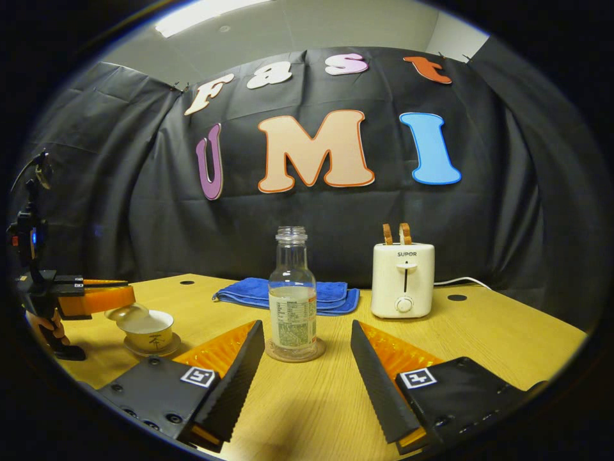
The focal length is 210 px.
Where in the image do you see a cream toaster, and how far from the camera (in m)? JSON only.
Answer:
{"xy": [402, 280], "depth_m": 0.338}

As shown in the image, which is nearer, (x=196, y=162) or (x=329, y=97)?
(x=329, y=97)

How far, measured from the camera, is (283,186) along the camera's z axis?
65.1cm

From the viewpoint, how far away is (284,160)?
648 millimetres

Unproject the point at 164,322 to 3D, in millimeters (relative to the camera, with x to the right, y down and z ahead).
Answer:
(-200, 142, 207)

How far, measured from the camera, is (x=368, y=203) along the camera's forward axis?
572 millimetres

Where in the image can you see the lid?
(128, 312)

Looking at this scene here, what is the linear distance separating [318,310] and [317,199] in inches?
14.45

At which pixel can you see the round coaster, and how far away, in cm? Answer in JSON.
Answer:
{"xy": [319, 352], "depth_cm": 25.3}

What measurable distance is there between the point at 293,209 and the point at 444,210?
465 mm

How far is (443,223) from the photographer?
50.2cm

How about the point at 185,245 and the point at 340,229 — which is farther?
the point at 185,245

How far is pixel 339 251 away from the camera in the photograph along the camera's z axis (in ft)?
1.985

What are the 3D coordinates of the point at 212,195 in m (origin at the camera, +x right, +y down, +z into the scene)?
(-0.393, -0.166, 0.782)

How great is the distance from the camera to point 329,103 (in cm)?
60.7

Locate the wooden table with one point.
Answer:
(479,332)

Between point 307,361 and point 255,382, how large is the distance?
0.275 feet

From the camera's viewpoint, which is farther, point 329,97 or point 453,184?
point 329,97

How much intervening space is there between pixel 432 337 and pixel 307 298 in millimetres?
233

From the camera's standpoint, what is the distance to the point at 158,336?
178 mm

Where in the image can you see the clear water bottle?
(293, 301)

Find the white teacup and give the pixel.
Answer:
(149, 332)

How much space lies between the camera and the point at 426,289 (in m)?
0.322
